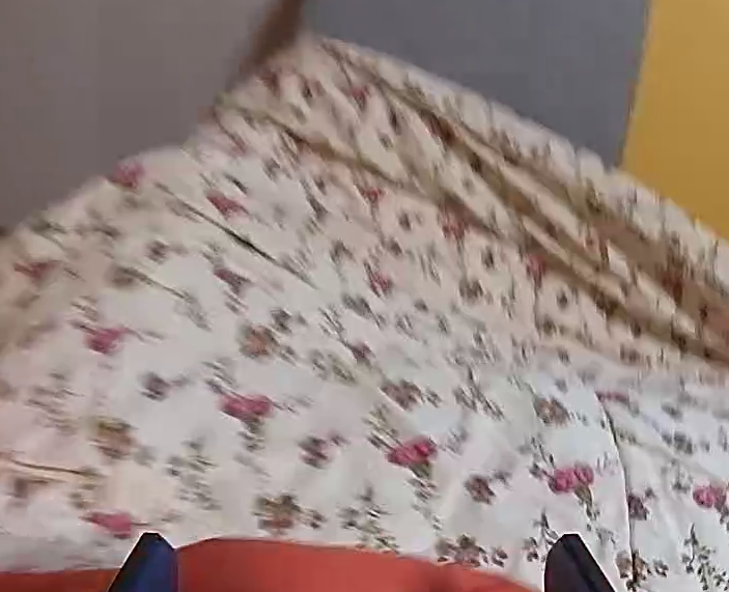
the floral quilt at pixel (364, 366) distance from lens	423 mm
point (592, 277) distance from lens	658 mm
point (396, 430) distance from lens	375 mm
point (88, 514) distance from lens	291 mm
